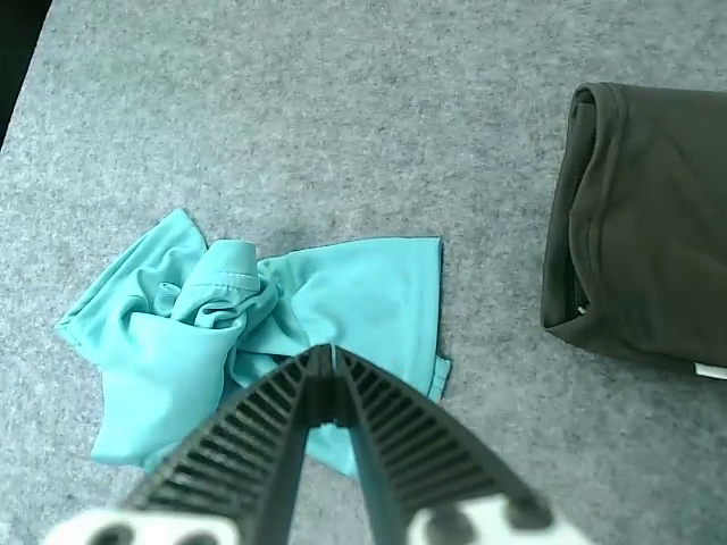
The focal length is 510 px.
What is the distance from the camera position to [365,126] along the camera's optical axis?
35.0 centimetres

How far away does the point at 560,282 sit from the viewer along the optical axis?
0.985 feet

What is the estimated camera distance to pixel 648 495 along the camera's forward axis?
0.27 metres

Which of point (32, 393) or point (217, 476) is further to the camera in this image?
point (32, 393)

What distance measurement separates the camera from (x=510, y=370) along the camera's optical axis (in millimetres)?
298

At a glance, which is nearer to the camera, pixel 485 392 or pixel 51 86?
pixel 485 392

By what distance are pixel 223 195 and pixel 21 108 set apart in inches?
8.31

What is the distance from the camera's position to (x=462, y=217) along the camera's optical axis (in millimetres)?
320

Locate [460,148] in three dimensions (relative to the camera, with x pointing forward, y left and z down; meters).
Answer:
(0.328, -0.063, -0.080)

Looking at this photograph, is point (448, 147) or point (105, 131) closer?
point (448, 147)

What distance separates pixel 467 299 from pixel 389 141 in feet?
0.39

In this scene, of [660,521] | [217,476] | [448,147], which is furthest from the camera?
[448,147]

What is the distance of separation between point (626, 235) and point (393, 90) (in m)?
0.17

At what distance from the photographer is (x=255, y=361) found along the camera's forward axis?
12.16 inches

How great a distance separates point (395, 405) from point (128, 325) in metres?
0.24

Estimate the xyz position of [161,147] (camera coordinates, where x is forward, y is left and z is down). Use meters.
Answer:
(0.385, 0.150, -0.095)

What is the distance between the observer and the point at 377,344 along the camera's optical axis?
0.991ft

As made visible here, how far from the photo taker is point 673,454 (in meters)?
0.27

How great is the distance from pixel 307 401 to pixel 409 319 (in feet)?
0.64

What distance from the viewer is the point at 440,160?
1.088ft

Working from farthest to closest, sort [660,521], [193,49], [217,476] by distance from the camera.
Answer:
[193,49] → [660,521] → [217,476]

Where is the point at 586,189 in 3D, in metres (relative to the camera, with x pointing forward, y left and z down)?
(0.308, -0.134, -0.050)

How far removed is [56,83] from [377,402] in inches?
17.42
